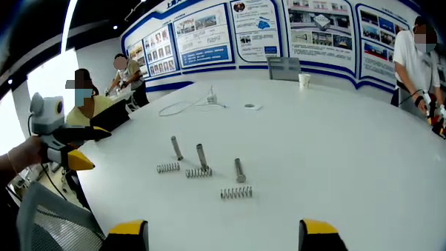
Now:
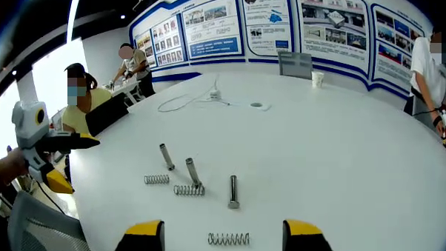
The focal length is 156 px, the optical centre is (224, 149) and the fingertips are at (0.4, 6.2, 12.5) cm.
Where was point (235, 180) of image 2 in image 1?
[239, 161]
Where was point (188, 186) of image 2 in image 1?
[198, 169]
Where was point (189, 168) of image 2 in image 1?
[199, 153]
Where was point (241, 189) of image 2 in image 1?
[245, 169]
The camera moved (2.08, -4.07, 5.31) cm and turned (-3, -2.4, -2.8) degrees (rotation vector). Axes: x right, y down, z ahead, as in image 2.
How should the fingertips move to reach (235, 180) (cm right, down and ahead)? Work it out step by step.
Same point in image 1: (239, 161)
Lens distortion: small
With the camera's turn undone = (239, 161) rotated by (3, 2.4, 2.8) degrees = (245, 154)
Disparity in y = 154 - 180 = -26 px
Pixels from centre = 154 - 149 = 5 px
Depth = (focal length * move down - pixels from centre * move ahead) / disparity = (156 * (-4.07) - 5 * 5.31) / (-26) = (-634.92 - 26.55) / (-26) = -661.47 / (-26) = 25.4 cm
Right of the camera ≈ 1.9 cm
Down from the camera ≈ 5.2 cm
Offset = (right, down, depth) - fingertips = (1.9, 5.2, 25.4) - (0.4, 6.2, 12.5) = (1.5, -1.0, 12.9) cm
Would the fingertips close on that exact spot? no
